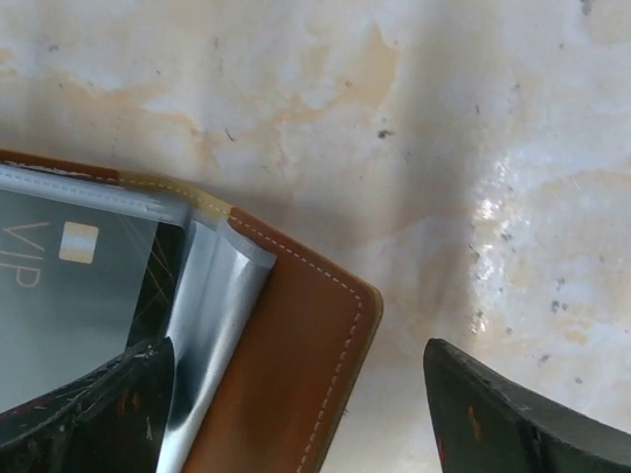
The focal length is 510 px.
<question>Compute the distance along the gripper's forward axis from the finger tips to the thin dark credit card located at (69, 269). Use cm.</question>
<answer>0.7 cm</answer>
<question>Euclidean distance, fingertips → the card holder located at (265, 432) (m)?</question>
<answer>0.028 m</answer>
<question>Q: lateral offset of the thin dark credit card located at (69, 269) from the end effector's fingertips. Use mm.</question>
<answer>left 59 mm</answer>
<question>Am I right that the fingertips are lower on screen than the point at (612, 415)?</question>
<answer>no</answer>
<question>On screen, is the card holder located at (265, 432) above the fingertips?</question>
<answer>no</answer>
